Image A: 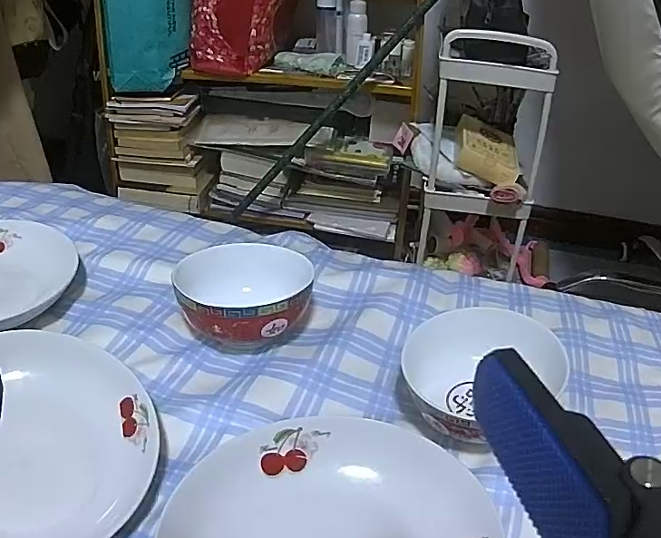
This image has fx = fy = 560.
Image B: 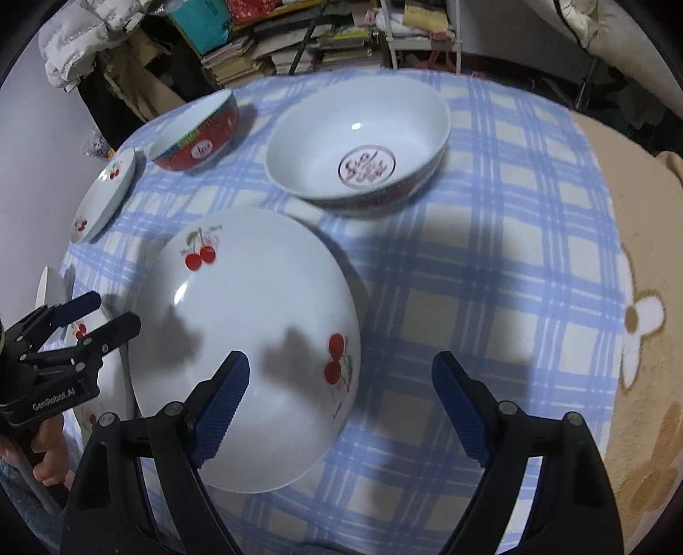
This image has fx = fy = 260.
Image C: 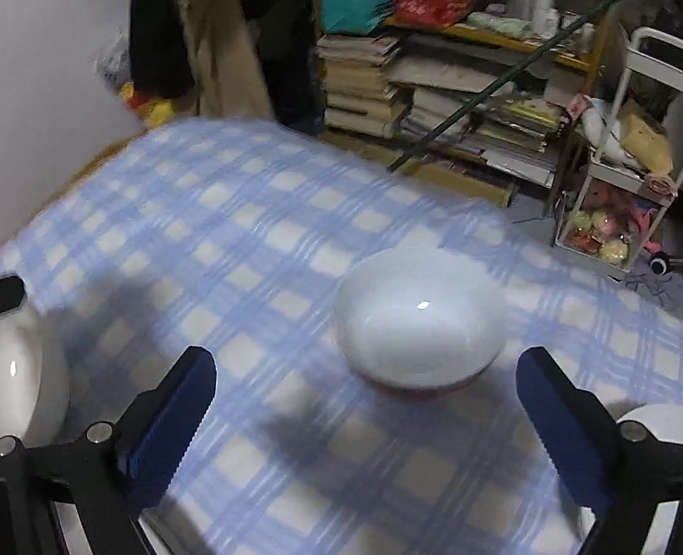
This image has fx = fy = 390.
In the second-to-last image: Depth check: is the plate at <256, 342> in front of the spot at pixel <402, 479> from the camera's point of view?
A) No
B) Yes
A
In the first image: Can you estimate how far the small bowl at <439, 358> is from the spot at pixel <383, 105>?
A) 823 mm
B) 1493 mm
A
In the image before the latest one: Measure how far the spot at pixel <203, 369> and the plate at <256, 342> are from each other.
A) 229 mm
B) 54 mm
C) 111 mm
B
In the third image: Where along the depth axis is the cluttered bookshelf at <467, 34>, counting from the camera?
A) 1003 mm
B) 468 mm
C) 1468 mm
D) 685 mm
D
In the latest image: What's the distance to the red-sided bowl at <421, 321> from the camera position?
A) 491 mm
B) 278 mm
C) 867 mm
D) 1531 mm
B
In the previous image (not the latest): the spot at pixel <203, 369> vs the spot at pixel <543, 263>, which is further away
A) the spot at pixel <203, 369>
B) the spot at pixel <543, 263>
A
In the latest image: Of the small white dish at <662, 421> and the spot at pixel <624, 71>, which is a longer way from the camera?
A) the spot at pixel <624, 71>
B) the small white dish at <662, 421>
A
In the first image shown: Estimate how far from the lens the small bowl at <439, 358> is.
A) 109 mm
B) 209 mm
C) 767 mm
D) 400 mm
D
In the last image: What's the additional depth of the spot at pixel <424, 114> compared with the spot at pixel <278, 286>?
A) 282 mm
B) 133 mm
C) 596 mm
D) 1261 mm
C
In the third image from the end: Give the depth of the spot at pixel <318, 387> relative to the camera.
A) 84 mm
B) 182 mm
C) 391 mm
C
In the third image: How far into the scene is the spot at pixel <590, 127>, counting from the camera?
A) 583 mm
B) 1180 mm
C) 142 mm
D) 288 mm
A
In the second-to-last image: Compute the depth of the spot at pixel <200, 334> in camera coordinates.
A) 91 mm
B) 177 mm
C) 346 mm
B
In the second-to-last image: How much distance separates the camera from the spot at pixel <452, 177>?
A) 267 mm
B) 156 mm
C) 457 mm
B
